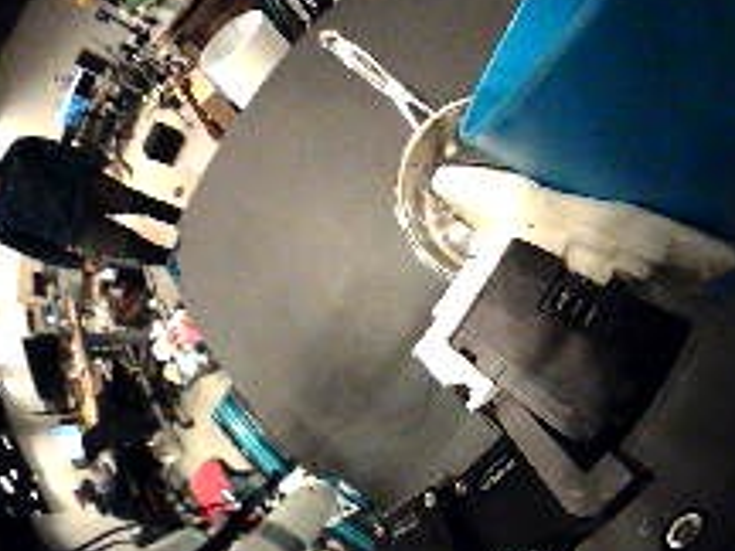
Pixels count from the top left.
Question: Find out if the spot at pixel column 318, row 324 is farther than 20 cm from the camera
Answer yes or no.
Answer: yes

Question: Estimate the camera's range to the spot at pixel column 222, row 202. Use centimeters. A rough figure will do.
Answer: 46

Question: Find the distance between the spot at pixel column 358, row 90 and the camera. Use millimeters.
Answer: 358

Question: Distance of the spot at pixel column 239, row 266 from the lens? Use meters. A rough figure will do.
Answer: 0.44

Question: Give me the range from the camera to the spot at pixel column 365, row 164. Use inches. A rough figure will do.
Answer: 14

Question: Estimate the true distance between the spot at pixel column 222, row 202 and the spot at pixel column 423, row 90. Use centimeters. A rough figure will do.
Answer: 42

